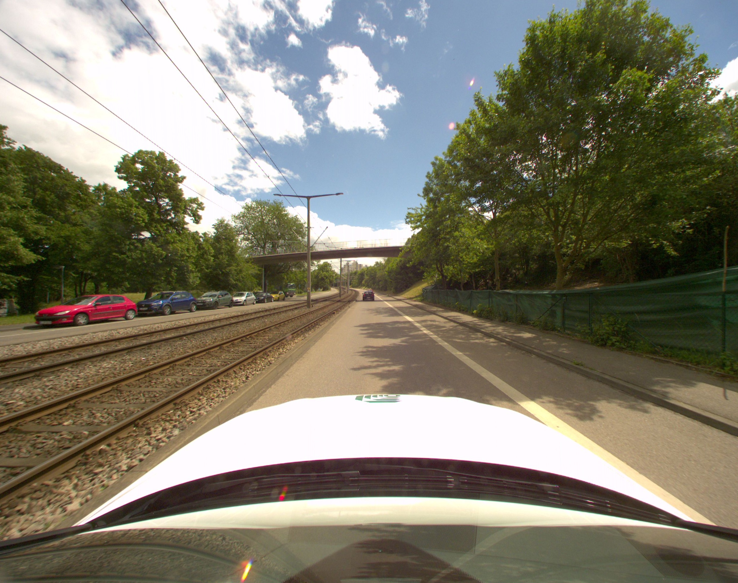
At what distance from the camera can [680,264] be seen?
2050 centimetres

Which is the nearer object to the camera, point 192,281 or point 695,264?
point 695,264

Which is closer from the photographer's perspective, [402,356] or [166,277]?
[402,356]

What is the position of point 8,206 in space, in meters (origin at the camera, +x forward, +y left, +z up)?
(12.36, 16.38, 3.68)

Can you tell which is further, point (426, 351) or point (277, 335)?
point (277, 335)

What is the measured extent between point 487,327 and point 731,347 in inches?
244

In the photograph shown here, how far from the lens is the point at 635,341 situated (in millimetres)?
5916

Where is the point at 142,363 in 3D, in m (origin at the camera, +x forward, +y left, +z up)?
(6.23, 5.22, -1.64)

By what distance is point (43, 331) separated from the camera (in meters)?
11.9

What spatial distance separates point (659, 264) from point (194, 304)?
34.2m

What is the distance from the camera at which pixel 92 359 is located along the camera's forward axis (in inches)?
251

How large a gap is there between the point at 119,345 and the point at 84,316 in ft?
24.1

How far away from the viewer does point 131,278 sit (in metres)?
23.7

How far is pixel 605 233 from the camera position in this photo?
810 cm

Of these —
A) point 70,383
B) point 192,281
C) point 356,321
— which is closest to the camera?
point 70,383

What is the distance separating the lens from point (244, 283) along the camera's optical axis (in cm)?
3917

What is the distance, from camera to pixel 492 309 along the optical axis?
13329 millimetres

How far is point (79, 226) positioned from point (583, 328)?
115 feet

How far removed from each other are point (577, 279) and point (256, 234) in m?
47.0

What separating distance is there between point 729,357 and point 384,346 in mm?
6433

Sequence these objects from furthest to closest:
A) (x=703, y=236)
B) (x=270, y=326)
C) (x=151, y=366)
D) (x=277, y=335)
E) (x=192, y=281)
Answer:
(x=192, y=281) → (x=703, y=236) → (x=270, y=326) → (x=277, y=335) → (x=151, y=366)

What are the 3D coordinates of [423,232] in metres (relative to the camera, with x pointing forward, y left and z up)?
(20.36, -3.64, 4.16)

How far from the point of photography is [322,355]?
680 centimetres
